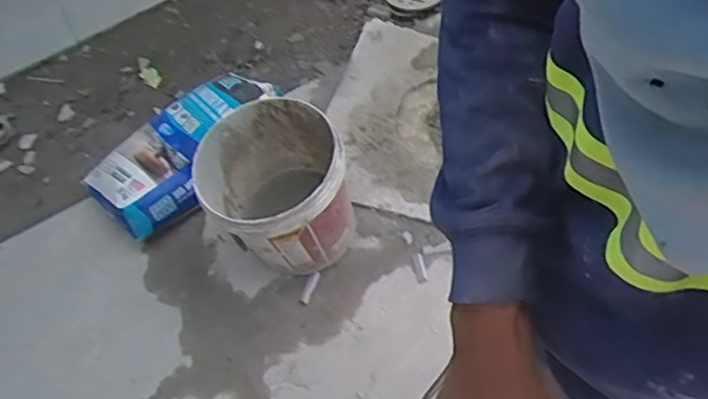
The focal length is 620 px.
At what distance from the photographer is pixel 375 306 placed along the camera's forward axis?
136.9 cm

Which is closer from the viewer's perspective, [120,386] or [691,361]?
[691,361]

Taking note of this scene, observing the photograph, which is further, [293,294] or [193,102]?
[193,102]

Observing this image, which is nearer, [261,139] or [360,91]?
[261,139]

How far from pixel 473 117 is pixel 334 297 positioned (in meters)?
1.061

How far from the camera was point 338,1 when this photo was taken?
187.2 centimetres

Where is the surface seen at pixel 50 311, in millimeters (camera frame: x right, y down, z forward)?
(-663, 245, 1359)

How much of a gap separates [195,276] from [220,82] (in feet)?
1.677

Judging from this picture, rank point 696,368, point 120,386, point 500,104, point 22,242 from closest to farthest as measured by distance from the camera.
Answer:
point 696,368
point 500,104
point 120,386
point 22,242

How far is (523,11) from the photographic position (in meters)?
0.361

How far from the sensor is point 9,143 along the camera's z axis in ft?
5.458

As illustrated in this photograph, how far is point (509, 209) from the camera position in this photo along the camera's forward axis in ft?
1.194

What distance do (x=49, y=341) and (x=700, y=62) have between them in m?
1.442

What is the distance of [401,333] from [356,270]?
187mm

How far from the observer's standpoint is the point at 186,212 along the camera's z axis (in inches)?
57.58

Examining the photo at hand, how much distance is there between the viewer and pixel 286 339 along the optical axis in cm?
134.1

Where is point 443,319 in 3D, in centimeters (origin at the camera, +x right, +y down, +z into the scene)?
(18.9, 25.3, 130.8)

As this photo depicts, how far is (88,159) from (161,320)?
0.560 m

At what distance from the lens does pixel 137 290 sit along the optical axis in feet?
4.589

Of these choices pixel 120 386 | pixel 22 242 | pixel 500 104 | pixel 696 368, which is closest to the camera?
pixel 696 368

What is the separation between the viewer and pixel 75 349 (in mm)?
1333

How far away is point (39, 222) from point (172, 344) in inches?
18.65

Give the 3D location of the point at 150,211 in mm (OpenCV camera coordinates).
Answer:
(-460, 27, 1405)
